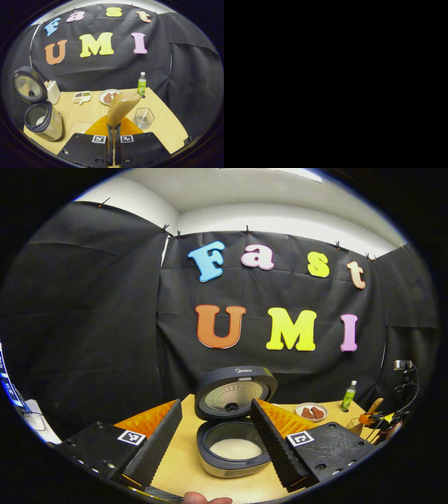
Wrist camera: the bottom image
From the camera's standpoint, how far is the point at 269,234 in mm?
842

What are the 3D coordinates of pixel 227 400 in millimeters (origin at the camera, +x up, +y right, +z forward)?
(-209, 9, 392)

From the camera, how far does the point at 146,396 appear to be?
84.8cm

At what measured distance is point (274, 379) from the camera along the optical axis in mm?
341

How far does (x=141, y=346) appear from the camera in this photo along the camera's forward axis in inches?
33.09

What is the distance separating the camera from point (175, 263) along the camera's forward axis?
3.144 feet

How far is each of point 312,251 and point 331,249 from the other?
19.2 centimetres

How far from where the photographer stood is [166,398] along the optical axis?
101.1 centimetres

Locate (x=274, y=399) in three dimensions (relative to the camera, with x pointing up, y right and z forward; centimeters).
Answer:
(-49.9, 35.0, 91.0)

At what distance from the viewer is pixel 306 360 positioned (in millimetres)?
871

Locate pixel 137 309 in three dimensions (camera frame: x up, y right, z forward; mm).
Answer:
(190, -534, 797)

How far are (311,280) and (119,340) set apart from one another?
4.237ft

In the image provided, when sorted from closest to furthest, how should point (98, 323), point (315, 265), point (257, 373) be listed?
point (257, 373) → point (98, 323) → point (315, 265)

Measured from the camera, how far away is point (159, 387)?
96.0 centimetres

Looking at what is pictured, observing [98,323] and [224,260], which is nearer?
[98,323]

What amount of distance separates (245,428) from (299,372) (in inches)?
25.11

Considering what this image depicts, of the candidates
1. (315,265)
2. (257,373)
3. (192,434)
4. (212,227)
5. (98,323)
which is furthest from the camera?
(212,227)

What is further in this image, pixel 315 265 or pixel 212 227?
pixel 212 227

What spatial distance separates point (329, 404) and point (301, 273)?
1.005 metres

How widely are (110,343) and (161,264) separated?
736mm

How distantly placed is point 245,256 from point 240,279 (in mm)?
211

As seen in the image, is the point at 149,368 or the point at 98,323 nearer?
the point at 98,323

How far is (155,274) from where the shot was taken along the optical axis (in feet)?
2.887
